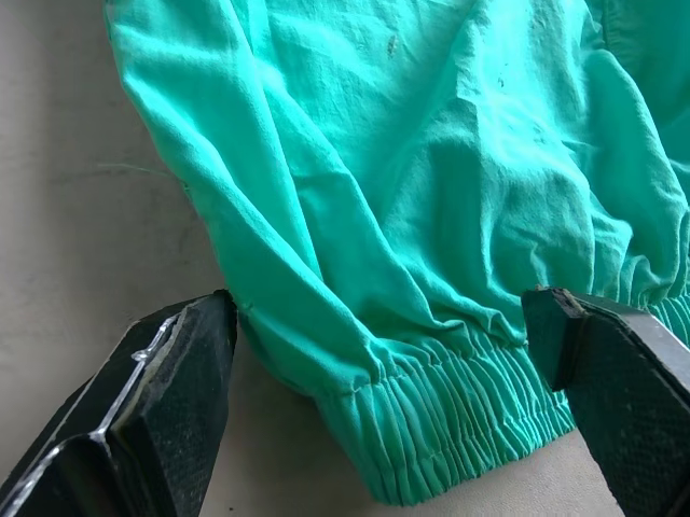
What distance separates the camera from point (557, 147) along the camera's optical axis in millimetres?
138

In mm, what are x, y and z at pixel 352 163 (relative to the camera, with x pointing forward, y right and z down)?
(115, 1, -26)

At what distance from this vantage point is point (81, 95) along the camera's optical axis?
0.366 feet

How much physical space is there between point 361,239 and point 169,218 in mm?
50

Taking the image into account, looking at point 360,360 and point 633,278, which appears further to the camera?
point 633,278

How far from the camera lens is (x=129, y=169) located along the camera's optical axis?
11.0 cm

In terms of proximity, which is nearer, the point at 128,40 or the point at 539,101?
the point at 128,40

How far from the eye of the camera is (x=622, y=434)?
7.1 centimetres

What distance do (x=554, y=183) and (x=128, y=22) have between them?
11.7 cm

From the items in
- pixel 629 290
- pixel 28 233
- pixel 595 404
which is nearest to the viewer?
pixel 595 404

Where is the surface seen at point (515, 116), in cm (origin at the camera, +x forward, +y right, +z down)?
(13.4, 5.4, -4.5)

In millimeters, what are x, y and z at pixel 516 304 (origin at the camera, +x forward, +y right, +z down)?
(115, 46, 13)

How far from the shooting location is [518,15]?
144 millimetres

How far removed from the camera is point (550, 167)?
12.5 centimetres

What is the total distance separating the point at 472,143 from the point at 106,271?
0.100 meters

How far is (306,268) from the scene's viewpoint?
0.302 ft

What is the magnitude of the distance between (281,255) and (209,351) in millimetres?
24

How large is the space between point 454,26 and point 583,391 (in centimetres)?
11.5

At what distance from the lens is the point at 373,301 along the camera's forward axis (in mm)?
103

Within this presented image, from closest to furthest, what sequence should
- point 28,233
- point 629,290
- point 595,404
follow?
point 595,404 → point 28,233 → point 629,290

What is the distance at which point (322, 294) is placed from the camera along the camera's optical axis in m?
0.091

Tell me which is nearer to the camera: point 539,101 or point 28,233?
point 28,233

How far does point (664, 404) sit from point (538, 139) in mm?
96
